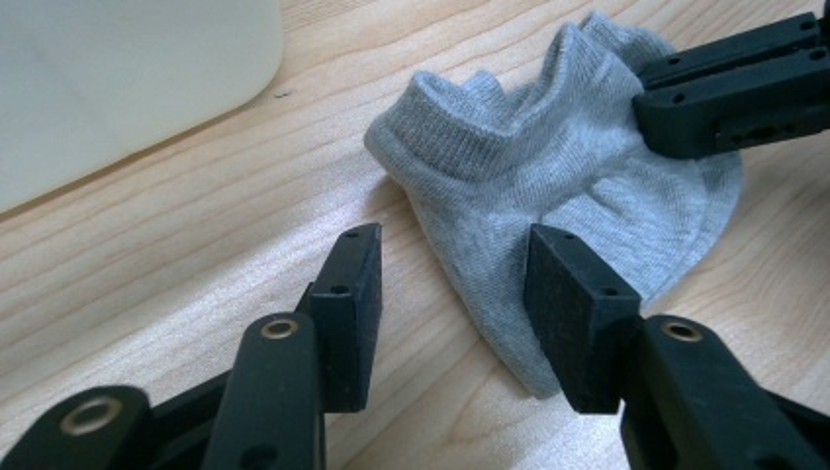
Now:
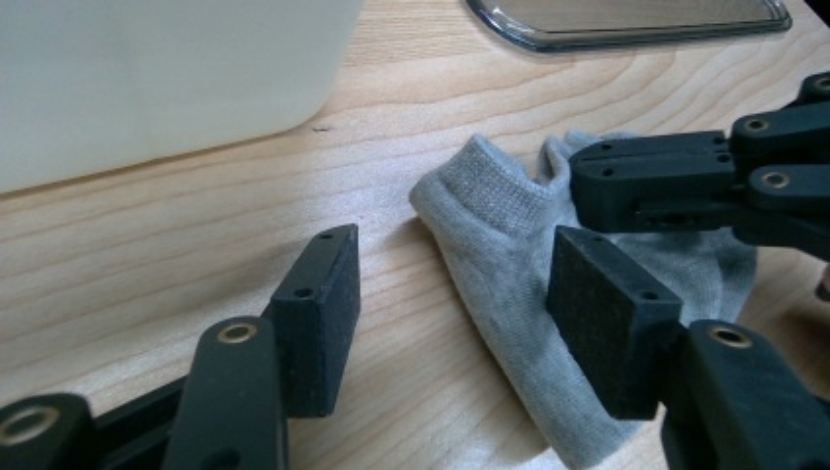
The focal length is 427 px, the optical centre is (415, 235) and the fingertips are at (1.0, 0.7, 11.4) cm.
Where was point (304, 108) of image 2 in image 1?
[255, 77]
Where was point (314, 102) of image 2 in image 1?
[266, 69]
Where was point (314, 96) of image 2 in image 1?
[263, 61]
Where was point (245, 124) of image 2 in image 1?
[202, 104]
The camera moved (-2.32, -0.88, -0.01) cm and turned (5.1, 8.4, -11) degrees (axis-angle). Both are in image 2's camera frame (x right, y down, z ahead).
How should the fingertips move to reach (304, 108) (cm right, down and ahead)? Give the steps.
Match in image 1: (255, 77)
Lens distortion: small
Without the rotation = (255, 77) rotated by (-5.1, -8.4, 11) degrees = (218, 76)
Shift in x = 218 − 304 = -86 px
Pixels from centre = 218 − 415 = -197 px
Depth = (focal length × move right − pixels from centre × move ahead) ÷ shift = (427 × (-2.32) − (-197) × (-0.01)) ÷ (-86) = (-990.64 − 1.97) ÷ (-86) = -992.61 ÷ (-86) = 11.5 cm
Right of the camera = (x − centre x) × depth ÷ focal length = (304 − 415) × 11.5 ÷ 427 = -3.0 cm
Down from the camera = (y − centre y) × depth ÷ focal length = (108 − 235) × 11.5 ÷ 427 = -3.4 cm
Offset = (right, down, depth) − fingertips = (-3.0, -3.4, 11.5) − (1.0, 0.7, 11.4) = (-4.0, -4.1, 0.1) cm
Would closing now pinch that exact spot? no
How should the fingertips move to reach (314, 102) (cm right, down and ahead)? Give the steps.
Match in image 1: (266, 69)
Lens distortion: small
Without the rotation = (266, 69) rotated by (-5.1, -8.4, 11) degrees = (231, 71)
Shift in x = 231 − 314 = -83 px
Pixels from centre = 231 − 415 = -184 px
Depth = (focal length × move right − pixels from centre × move ahead) ÷ shift = (427 × (-2.32) − (-184) × (-0.01)) ÷ (-83) = (-990.64 − 1.84) ÷ (-83) = -992.48 ÷ (-83) = 12.0 cm
Right of the camera = (x − centre x) × depth ÷ focal length = (314 − 415) × 12.0 ÷ 427 = -2.8 cm
Down from the camera = (y − centre y) × depth ÷ focal length = (102 − 235) × 12.0 ÷ 427 = -3.7 cm
Offset = (right, down, depth) − fingertips = (-2.8, -3.7, 12.0) − (1.0, 0.7, 11.4) = (-3.8, -4.4, 0.6) cm
Would closing now pinch that exact spot? no
